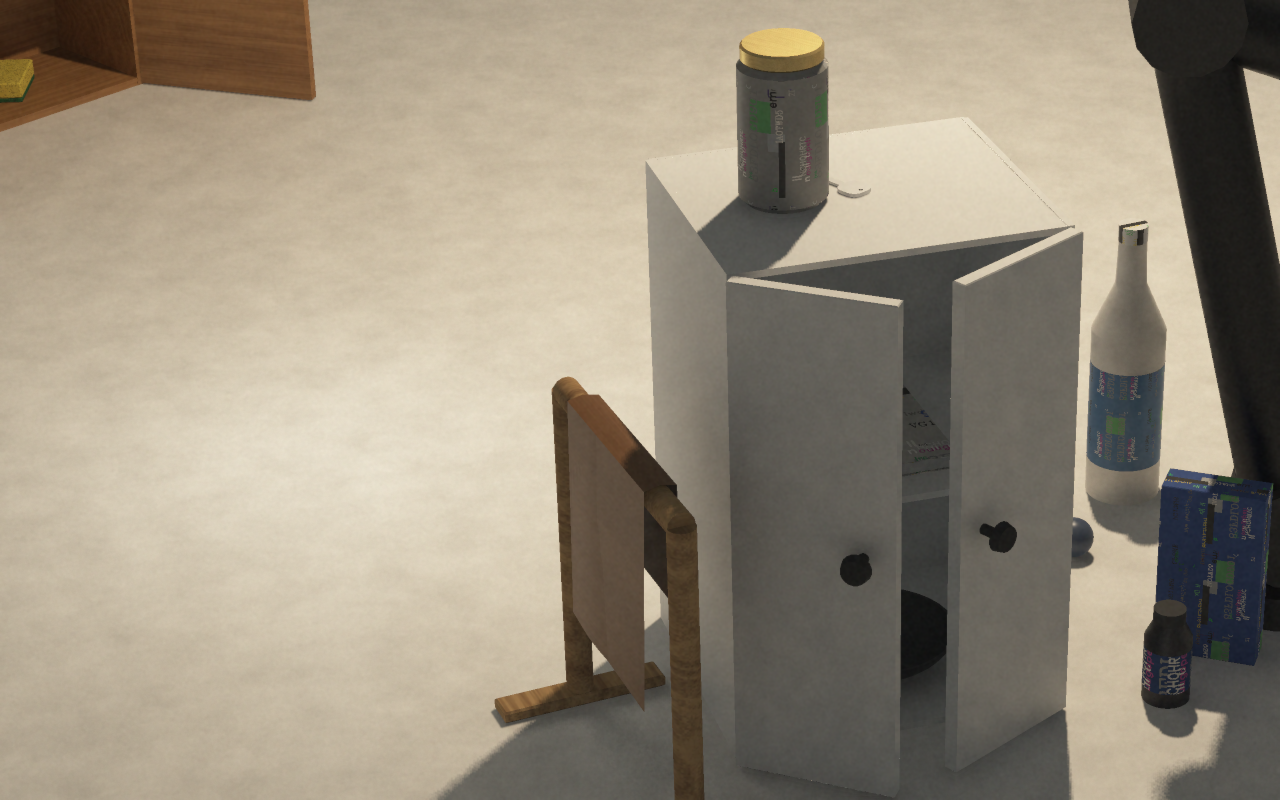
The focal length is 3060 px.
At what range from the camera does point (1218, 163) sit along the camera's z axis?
274.3 cm

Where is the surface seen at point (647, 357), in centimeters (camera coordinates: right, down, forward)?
(0.9, -4.9, 350.2)

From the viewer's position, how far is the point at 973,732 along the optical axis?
2730 mm

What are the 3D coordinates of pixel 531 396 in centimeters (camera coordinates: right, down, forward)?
(-12.2, -0.4, 342.4)

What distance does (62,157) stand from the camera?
409.5 centimetres

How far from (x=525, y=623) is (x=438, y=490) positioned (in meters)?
0.293

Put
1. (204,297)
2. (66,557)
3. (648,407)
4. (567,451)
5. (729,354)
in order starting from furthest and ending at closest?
(204,297), (648,407), (66,557), (567,451), (729,354)

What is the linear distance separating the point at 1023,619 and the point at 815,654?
201mm

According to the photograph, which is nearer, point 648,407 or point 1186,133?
point 1186,133

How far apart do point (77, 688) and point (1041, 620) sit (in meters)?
0.915

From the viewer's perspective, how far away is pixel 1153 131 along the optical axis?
13.301 ft

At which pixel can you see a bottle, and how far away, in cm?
[1167,657], 279.3 cm

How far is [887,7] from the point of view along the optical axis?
4511 mm

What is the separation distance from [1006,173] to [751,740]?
55.5cm

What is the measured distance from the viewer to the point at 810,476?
101.82 inches

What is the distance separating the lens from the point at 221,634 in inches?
117.68

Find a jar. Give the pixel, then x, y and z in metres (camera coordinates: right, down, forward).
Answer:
[782,120], at (0.122, -0.239, 2.608)

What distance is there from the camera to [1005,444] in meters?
2.623

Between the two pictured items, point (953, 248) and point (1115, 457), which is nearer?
point (953, 248)
